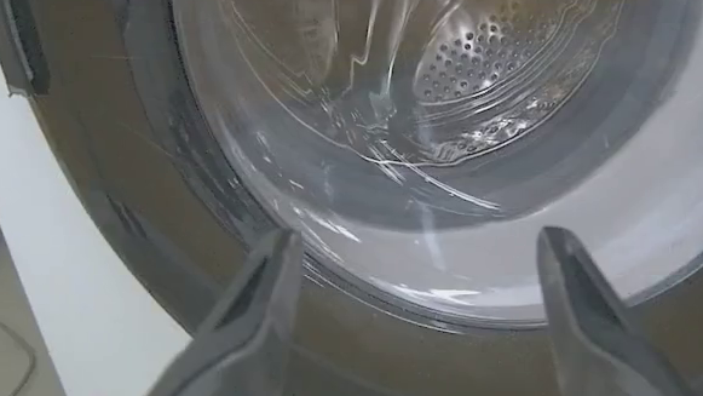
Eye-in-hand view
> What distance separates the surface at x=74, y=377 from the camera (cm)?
52.4
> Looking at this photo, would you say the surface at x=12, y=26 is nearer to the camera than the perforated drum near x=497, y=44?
yes
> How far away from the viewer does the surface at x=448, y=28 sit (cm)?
39.6
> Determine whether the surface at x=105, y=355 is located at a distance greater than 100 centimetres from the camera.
no
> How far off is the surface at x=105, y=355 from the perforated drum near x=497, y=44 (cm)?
39.8
